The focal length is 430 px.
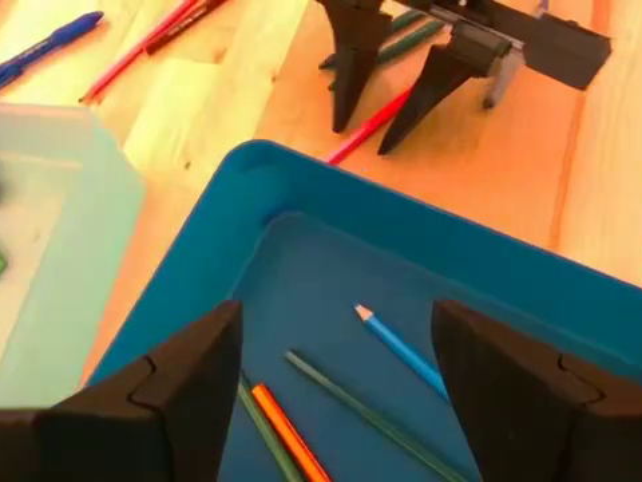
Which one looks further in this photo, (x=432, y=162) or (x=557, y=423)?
(x=432, y=162)

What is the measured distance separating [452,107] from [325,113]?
80 mm

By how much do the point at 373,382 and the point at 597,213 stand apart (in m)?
0.150

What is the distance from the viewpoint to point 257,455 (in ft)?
0.734

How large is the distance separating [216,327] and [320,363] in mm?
158

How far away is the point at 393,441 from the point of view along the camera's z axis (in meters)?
0.217

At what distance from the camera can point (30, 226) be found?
294 millimetres

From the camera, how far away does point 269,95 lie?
29.8cm

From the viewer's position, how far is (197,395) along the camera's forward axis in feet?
0.231

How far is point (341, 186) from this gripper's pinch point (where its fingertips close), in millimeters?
112

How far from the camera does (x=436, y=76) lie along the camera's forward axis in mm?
237

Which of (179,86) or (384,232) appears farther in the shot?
(179,86)

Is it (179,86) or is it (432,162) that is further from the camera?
(179,86)

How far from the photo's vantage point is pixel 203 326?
0.283ft

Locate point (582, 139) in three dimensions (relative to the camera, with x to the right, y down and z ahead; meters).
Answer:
(0.149, -0.057, 0.252)

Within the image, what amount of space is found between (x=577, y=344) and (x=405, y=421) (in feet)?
0.304

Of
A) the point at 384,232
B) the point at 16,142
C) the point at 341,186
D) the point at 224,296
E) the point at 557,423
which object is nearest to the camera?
the point at 557,423

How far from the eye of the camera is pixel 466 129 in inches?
10.46

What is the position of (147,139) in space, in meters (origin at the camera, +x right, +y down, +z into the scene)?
(-0.123, -0.072, 0.302)

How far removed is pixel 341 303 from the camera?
0.799ft

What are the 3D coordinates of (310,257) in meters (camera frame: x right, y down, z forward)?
(-0.006, 0.010, 0.255)

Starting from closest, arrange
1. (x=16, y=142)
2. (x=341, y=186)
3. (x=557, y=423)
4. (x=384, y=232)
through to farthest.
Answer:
(x=557, y=423), (x=341, y=186), (x=384, y=232), (x=16, y=142)

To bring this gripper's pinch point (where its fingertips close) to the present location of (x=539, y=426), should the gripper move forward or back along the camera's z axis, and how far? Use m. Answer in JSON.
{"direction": "back", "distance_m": 0.042}

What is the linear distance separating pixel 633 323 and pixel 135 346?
0.730ft

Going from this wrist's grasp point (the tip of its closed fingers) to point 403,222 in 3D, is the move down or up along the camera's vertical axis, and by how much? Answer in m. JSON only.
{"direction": "up", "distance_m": 0.029}

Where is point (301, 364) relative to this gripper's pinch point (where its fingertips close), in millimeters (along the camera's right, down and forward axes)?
(-15, 46, 122)

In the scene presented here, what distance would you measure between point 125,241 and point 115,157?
5.6 centimetres
